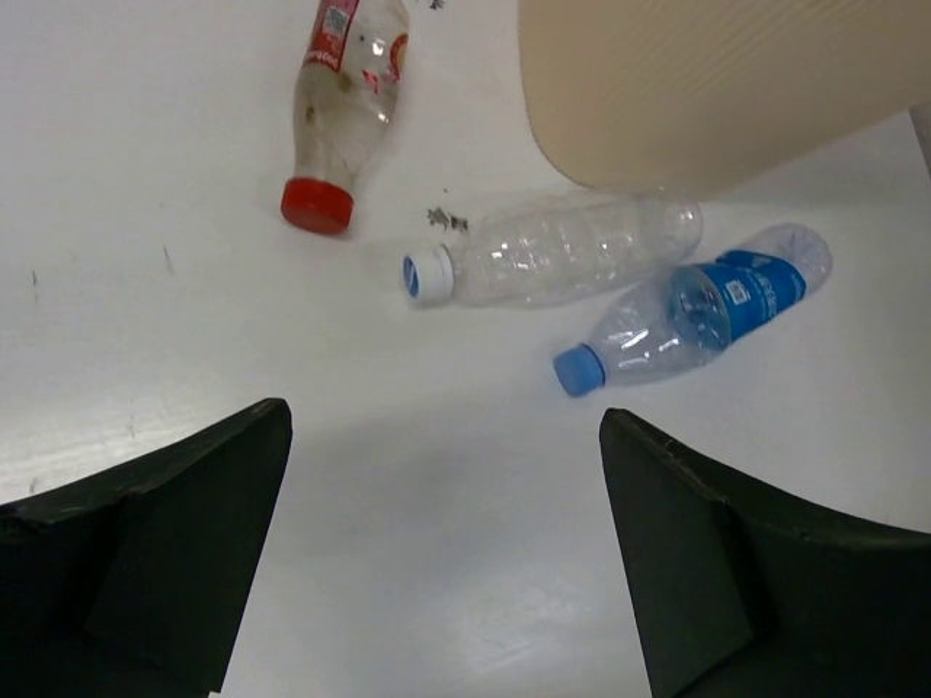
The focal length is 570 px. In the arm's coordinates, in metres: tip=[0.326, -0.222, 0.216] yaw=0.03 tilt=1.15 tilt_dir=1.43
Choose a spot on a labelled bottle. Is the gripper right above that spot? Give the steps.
Labelled bottle: pixel (354, 61)
Going straight down, the gripper lands at: (327, 457)
Offset right in the image: about -0.008 m, ignoring height (the point only appears right of the landing spot because of the viewpoint)
Offset up in the image: about 0.227 m
Image right, in the arm's axes = (cos(yaw), sin(yaw)) = (cos(0.03), sin(0.03)) = (1.000, 0.030)
Image up, in the arm's axes = (-sin(yaw), cos(yaw)) = (-0.030, 1.000)
Move = offset right * image right + offset up * image up = -0.008 * (1.000, 0.030) + 0.227 * (-0.030, 1.000) = (-0.015, 0.227) m
Goal = tip + move = (0.326, -0.222) + (-0.015, 0.227) = (0.311, 0.005) m
Distance to move = sqrt((-0.015)^2 + 0.227^2) = 0.227 m
Lined up (within 0.02 m)? 0.227 >= 0.02, so no
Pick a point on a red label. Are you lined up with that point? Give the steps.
Red label: pixel (341, 22)
Going straight down, the gripper lands at: (327, 457)
Offset right in the image: about -0.018 m, ignoring height (the point only appears right of the landing spot because of the viewpoint)
Offset up in the image: about 0.246 m
Image right, in the arm's axes = (cos(yaw), sin(yaw)) = (cos(0.03), sin(0.03)) = (1.000, 0.030)
Image up, in the arm's axes = (-sin(yaw), cos(yaw)) = (-0.030, 1.000)
Move = offset right * image right + offset up * image up = -0.018 * (1.000, 0.030) + 0.246 * (-0.030, 1.000) = (-0.025, 0.245) m
Goal = tip + move = (0.326, -0.222) + (-0.025, 0.245) = (0.301, 0.023) m
Distance to move = sqrt((-0.025)^2 + 0.245^2) = 0.246 m
Lined up (within 0.02 m)? 0.246 >= 0.02, so no
